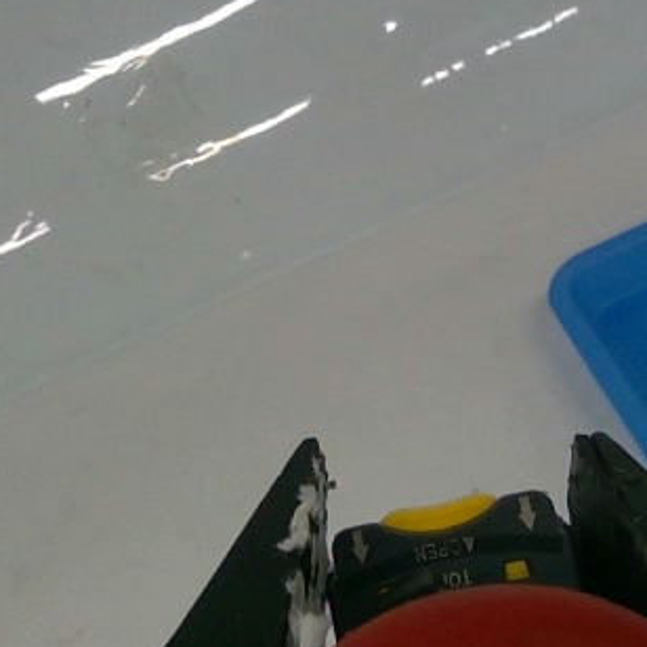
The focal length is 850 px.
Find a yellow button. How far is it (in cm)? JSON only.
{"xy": [452, 513], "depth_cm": 9.5}
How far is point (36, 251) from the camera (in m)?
0.674
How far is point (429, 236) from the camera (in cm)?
65.2
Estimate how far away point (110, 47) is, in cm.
63.7
